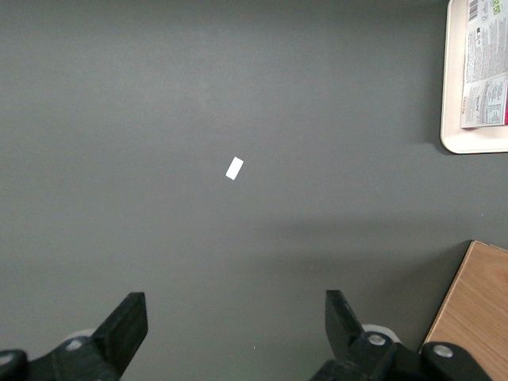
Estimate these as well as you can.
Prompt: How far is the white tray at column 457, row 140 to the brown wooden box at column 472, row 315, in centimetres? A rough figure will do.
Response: ~29 cm

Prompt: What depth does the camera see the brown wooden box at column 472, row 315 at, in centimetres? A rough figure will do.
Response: ~50 cm

